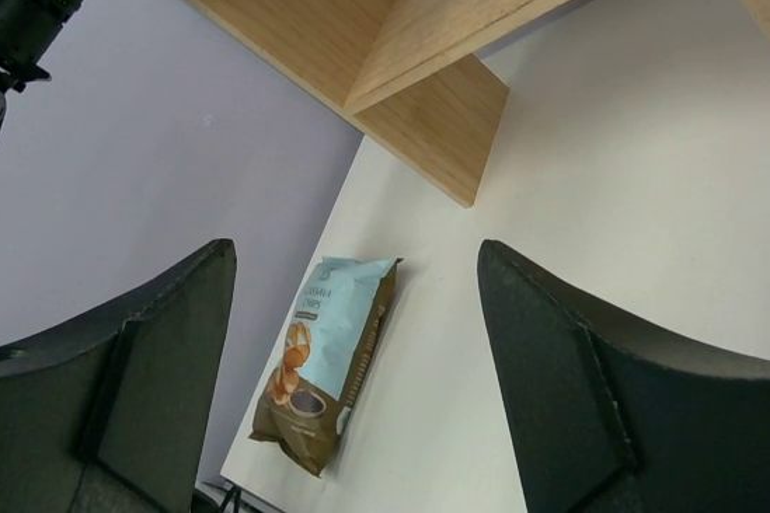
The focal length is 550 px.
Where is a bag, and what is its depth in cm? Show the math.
Location: (306, 401)
Opposite edges: (286, 453), (359, 262)
Apparent size = sqrt((359 - 286)^2 + (453 - 262)^2) = 204 px
Actual size ≈ 24.2 cm
Distance from the camera = focal length * actual size / apparent size = 550 * 24.2 / 204 = 65.2 cm
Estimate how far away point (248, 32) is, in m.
0.56
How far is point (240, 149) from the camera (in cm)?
100.8
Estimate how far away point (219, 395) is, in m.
0.90
